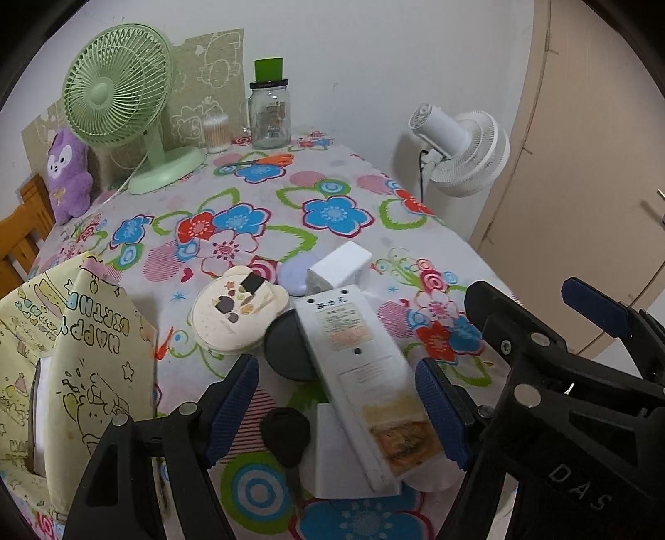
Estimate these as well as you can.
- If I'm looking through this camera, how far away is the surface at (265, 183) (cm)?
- 33cm
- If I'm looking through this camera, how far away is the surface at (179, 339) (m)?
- 0.18m
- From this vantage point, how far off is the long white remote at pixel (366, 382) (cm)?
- 12cm
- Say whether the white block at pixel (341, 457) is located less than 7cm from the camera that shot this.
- No
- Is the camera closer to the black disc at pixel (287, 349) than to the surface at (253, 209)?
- Yes
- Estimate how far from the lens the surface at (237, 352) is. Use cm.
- 17cm
